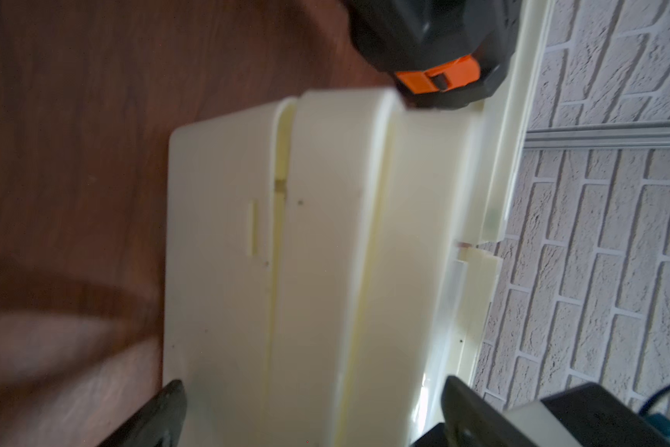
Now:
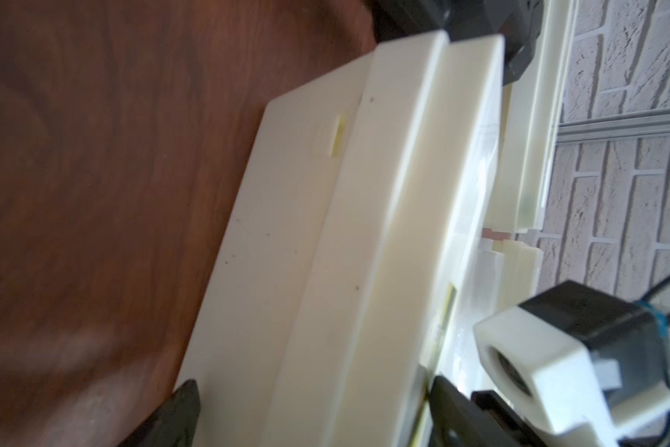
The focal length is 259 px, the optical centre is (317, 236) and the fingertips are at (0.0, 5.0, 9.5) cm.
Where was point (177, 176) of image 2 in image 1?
[110, 202]
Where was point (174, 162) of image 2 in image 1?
[106, 185]
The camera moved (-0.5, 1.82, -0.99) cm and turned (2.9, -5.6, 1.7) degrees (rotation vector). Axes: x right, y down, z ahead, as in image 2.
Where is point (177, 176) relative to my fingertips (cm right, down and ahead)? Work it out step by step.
Same point in image 1: (110, 202)
Lens distortion: small
Corrected for the turn = (110, 202) rotated by (-2.9, 5.6, -1.7) degrees = (149, 222)
Parallax in y = 222 - 176 = 46 px
Pixels from centre = 222 - 236 = -14 px
Depth = (focal length * move down - pixels from centre * move ahead) / parallax = (259 * 1.82 - (-14) * (-0.99)) / 46 = (471.38 - 13.86) / 46 = 457.52 / 46 = 9.9 cm
Right of the camera = (x - centre x) * depth / focal length = (177 - 317) * 9.9 / 259 = -5.4 cm
Down from the camera = (y - centre y) * depth / focal length = (176 - 236) * 9.9 / 259 = -2.3 cm
Offset = (right, down, depth) - fingertips = (-5.4, -2.3, 9.9) - (0.0, 5.0, 9.5) = (-5.4, -7.3, 0.4) cm
Between the fingers? no
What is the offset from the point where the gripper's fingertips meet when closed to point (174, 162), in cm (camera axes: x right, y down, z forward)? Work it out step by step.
Same point in image 1: (106, 185)
Lens distortion: small
Corrected for the turn = (106, 185) rotated by (-2.9, 5.6, -1.7) degrees = (145, 207)
Parallax in y = 207 - 162 = 45 px
Pixels from centre = 207 - 236 = -29 px
Depth = (focal length * move down - pixels from centre * move ahead) / parallax = (259 * 1.82 - (-29) * (-0.99)) / 45 = (471.38 - 28.71) / 45 = 442.67 / 45 = 9.8 cm
Right of the camera ~ -5.4 cm
Down from the camera ~ -2.6 cm
Offset = (right, down, depth) - fingertips = (-5.4, -2.6, 9.8) - (0.0, 5.0, 9.5) = (-5.4, -7.6, 0.3) cm
Between the fingers? no
